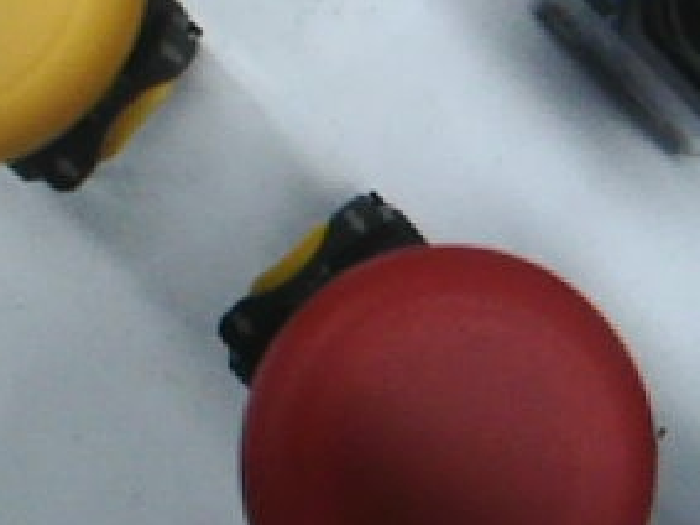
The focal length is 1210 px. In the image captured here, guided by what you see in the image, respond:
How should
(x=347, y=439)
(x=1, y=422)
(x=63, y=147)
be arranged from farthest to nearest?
(x=1, y=422) → (x=63, y=147) → (x=347, y=439)

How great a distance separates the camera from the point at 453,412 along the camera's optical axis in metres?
0.111

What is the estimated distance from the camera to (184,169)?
181 mm

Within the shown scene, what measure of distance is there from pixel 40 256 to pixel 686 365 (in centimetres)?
10.0

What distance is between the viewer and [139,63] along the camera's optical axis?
0.140 m

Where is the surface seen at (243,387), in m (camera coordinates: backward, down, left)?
(-0.184, 0.018, 0.016)

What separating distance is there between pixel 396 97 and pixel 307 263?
3.5 cm

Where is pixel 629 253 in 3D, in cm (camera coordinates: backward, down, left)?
(-18.9, -0.1, -4.3)

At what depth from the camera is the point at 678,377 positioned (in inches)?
7.51

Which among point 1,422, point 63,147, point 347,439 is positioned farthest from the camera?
point 1,422

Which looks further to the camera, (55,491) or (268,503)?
(55,491)

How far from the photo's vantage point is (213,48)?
18.0 centimetres

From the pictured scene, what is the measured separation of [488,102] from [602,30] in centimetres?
2.5

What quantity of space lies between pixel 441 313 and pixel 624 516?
25 millimetres

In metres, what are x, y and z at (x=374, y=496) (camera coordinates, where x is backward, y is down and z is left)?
(-0.111, 0.021, -0.002)

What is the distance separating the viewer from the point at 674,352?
19.0 centimetres

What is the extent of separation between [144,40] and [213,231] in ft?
0.154

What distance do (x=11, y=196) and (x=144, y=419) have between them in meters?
0.038

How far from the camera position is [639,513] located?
0.115 metres

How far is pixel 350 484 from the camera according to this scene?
0.364 feet

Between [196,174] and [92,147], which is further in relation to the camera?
[196,174]

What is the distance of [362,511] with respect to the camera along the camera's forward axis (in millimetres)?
111
